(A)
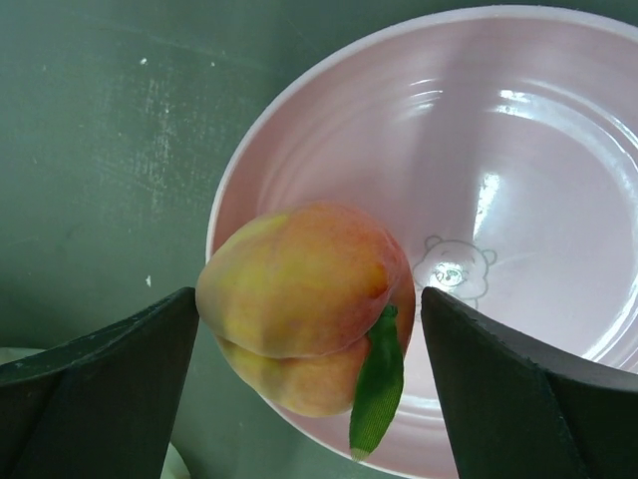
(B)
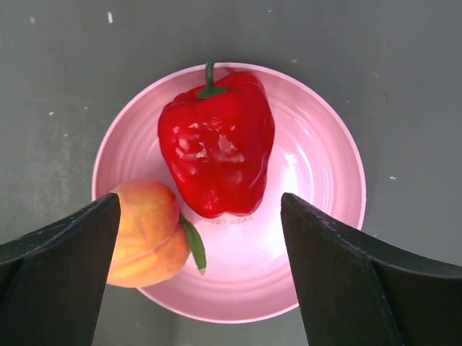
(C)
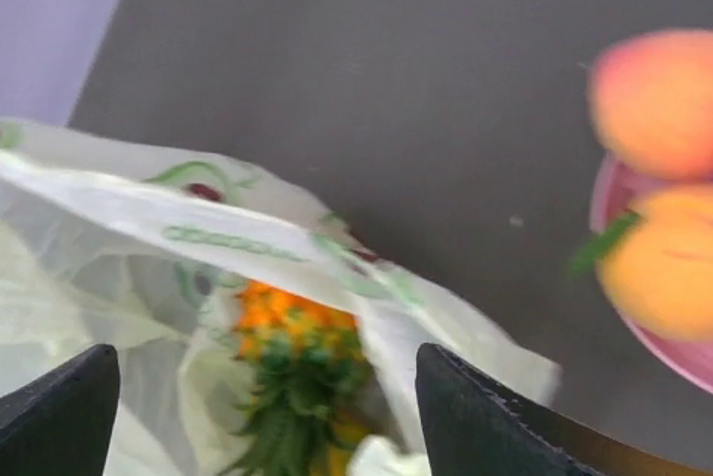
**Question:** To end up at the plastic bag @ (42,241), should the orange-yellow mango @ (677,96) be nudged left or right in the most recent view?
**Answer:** Left.

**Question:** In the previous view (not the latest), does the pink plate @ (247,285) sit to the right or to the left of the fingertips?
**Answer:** Right.

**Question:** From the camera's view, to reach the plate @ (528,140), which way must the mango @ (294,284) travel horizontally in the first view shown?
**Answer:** Right.

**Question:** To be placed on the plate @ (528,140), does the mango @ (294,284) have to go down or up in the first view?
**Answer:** Up.

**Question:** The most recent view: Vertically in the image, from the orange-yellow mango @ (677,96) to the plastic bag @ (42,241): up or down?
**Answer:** Down.

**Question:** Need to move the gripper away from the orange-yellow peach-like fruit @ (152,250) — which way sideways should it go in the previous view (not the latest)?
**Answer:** Right.

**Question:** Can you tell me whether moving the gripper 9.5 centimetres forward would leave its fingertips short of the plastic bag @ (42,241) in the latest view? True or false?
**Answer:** True.

